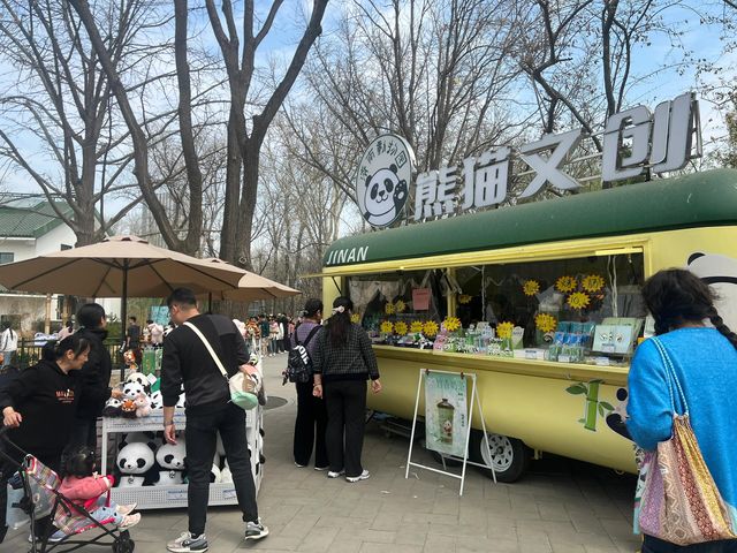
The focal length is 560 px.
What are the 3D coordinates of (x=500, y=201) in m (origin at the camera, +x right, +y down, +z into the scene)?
(1.50, -0.86, 6.40)

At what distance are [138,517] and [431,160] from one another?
11.1 metres

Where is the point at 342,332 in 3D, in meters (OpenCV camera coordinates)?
(-0.26, 0.56, 5.65)

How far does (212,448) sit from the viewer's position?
158 inches

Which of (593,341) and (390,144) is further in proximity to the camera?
(390,144)

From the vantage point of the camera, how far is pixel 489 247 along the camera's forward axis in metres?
5.50

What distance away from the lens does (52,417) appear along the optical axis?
389 centimetres

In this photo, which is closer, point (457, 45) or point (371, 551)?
point (371, 551)

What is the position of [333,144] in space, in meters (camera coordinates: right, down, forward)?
(-1.06, -3.99, 17.05)

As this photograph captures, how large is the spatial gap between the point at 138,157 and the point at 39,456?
18.1 ft

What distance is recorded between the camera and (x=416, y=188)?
310 inches

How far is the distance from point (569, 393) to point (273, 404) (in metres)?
6.64

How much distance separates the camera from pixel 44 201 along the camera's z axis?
35.0m

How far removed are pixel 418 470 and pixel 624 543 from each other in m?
2.31

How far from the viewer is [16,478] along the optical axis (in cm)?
374

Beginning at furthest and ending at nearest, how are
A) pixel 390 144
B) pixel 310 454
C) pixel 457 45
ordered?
1. pixel 457 45
2. pixel 390 144
3. pixel 310 454

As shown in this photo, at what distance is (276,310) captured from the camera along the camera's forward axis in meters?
39.8

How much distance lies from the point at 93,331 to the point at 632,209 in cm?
460

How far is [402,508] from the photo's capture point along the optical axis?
15.9 ft

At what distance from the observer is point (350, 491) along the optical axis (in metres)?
5.34

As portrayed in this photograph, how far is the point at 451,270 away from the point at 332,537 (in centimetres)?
304

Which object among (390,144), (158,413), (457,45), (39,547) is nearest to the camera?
(39,547)

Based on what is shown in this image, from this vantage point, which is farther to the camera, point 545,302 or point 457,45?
point 457,45
